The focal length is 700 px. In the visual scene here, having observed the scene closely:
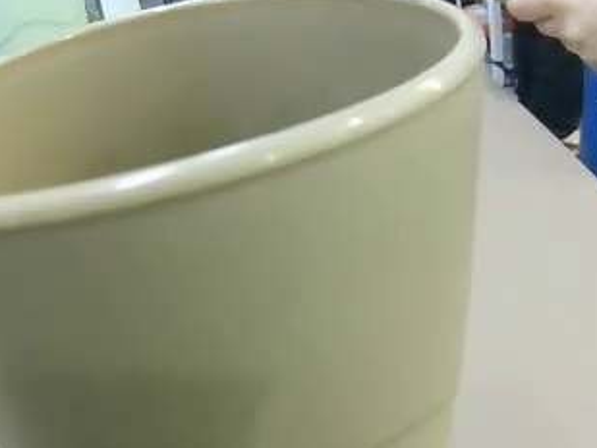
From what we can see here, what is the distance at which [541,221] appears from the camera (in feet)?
1.143

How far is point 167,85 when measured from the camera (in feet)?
0.428

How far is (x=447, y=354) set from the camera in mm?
83

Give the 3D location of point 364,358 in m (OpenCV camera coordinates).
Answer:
(0.007, 0.013, 0.070)

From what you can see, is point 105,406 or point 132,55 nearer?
point 105,406

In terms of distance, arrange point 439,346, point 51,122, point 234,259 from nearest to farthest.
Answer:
point 234,259 < point 439,346 < point 51,122

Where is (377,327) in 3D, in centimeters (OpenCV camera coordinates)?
(0.8, 1.0, 6.9)

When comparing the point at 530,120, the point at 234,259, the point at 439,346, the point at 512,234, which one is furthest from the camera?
the point at 530,120

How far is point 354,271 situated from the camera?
0.063 m

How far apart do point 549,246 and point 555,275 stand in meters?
0.027

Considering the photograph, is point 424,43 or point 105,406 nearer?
point 105,406

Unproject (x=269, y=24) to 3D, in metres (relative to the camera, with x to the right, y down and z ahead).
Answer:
(-0.005, -0.036, 0.123)

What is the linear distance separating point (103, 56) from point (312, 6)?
0.040 metres

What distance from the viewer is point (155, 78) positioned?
0.130m

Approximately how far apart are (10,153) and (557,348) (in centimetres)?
21.9

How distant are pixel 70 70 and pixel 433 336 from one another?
3.28 inches

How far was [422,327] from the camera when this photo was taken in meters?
0.075

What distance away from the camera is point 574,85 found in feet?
7.678

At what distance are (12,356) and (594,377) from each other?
0.233 m

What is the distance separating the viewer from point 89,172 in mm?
129

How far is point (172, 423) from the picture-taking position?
0.065 metres

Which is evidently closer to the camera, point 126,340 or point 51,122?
point 126,340
